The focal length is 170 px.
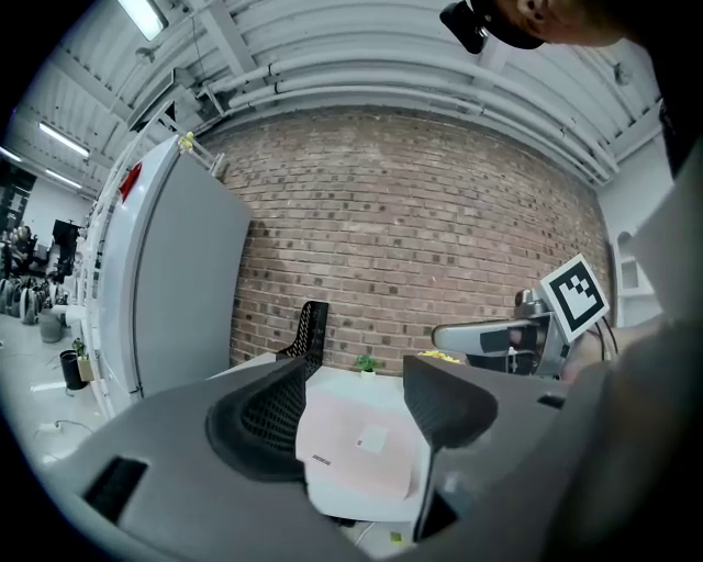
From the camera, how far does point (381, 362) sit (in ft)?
2.37

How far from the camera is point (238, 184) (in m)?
0.91

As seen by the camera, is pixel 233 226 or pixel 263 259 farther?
pixel 263 259

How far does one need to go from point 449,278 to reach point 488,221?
1.410 ft

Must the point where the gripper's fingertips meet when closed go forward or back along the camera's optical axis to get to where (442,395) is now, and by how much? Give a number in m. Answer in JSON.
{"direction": "back", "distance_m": 0.051}

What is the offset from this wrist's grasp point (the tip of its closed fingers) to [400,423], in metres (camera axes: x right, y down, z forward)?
(0.130, 0.372, 0.276)

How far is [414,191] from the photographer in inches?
31.48

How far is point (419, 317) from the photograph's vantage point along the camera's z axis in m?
0.73

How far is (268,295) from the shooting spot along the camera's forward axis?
0.80 m

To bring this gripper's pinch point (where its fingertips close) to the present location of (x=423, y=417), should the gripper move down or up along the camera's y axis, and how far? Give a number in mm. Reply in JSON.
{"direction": "down", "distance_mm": 20}

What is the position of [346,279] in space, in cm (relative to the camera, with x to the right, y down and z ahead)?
(-3.3, 0.3, 77.8)

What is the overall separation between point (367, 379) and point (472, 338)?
61.9 cm

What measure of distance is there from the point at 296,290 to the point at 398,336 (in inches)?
21.14

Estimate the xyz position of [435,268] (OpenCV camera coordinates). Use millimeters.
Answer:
(394, -50, 749)

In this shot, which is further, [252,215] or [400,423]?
[252,215]

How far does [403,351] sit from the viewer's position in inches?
28.30

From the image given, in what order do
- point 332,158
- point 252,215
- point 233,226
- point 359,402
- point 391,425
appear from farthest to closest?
point 332,158 > point 252,215 > point 233,226 > point 359,402 > point 391,425

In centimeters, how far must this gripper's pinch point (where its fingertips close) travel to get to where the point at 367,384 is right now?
62.9

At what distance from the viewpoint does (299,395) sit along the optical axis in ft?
0.27

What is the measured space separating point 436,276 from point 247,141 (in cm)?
167.2

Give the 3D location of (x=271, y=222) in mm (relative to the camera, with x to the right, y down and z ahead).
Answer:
(-456, -316, 846)

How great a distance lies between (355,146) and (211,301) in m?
1.15

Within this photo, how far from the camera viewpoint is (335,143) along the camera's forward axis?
2.882 feet

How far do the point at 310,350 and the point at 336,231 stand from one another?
0.56m

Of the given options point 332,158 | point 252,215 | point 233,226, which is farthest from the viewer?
point 332,158

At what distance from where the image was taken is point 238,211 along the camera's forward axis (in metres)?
0.69
